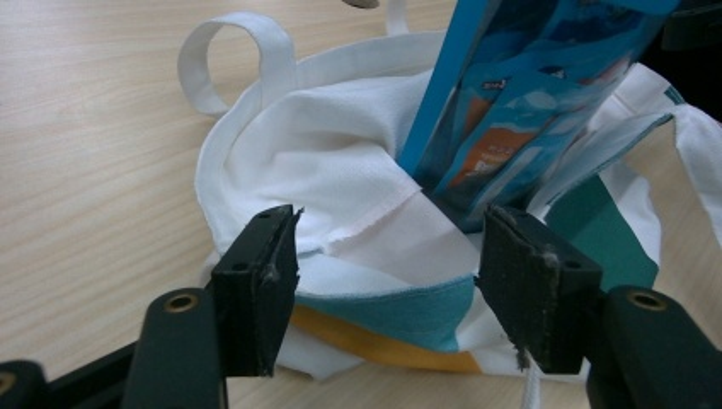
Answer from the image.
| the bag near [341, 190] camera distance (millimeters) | 177 |
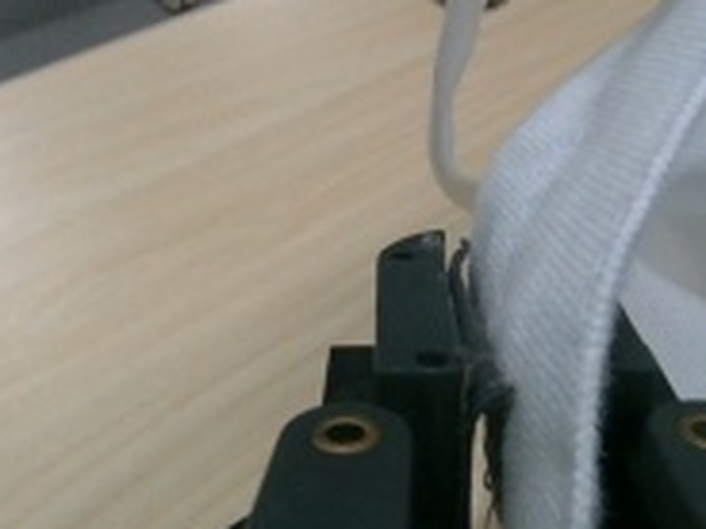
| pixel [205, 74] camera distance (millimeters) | 441 |
